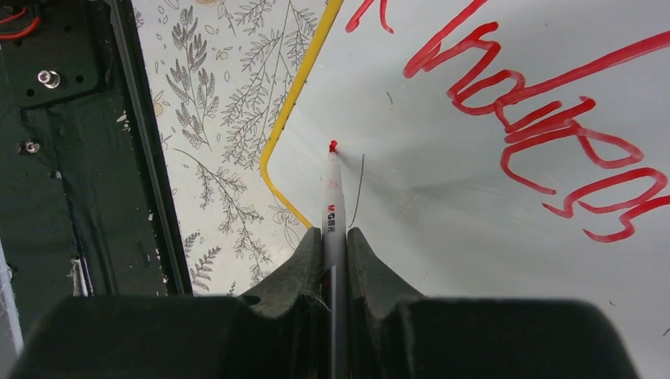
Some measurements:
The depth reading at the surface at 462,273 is 180 mm.
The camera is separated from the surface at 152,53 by 272 mm.
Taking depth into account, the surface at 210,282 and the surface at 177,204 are 65 mm apart.
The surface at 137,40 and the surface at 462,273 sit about 289 mm from each other.
